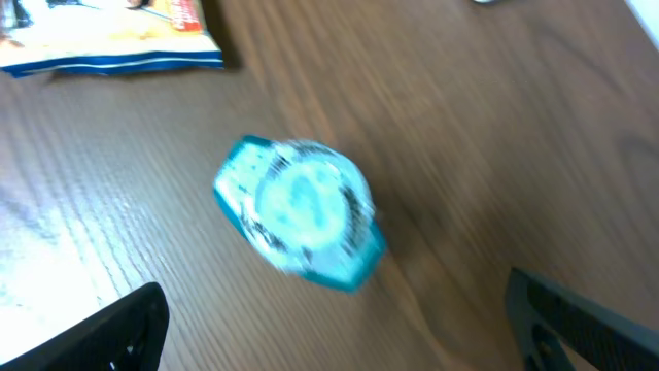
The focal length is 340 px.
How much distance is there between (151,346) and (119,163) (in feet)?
0.633

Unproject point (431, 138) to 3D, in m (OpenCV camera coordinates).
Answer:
(0.086, -0.037, 0.272)

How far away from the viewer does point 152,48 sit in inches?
8.67

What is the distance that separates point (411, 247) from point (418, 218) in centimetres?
2.3

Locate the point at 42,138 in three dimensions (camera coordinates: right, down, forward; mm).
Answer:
(-199, -32, 232)

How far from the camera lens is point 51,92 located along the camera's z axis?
0.236m

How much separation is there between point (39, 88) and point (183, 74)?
9.9 centimetres

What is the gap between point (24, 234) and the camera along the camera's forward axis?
22.3 cm

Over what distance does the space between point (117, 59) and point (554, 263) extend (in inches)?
14.32

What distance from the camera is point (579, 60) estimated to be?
0.302 m

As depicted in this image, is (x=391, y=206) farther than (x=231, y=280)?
Yes

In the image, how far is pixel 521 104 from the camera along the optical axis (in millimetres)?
288

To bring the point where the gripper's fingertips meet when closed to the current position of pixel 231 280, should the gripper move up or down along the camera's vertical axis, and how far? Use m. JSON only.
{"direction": "down", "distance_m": 0.034}

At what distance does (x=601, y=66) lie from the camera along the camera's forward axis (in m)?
0.305

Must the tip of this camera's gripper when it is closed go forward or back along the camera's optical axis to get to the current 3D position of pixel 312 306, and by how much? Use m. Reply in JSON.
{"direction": "forward", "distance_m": 0.149}

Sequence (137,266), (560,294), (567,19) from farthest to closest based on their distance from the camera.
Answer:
1. (567,19)
2. (137,266)
3. (560,294)

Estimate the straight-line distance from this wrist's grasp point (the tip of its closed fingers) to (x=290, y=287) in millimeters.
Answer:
156

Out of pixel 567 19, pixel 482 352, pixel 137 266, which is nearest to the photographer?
pixel 137 266

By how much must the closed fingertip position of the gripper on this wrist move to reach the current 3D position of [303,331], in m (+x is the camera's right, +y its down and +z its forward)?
(-0.017, 0.072, 0.146)

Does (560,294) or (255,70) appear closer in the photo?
(560,294)

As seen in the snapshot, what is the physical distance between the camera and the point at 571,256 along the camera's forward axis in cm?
27.7

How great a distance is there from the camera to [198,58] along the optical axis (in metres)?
0.232

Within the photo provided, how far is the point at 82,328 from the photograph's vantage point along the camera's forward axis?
6.6cm

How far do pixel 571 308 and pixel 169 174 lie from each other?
0.241 m

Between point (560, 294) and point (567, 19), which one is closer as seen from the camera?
point (560, 294)

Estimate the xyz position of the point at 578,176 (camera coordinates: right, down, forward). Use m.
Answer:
(0.218, -0.006, 0.287)

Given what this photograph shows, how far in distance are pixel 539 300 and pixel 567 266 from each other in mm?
253
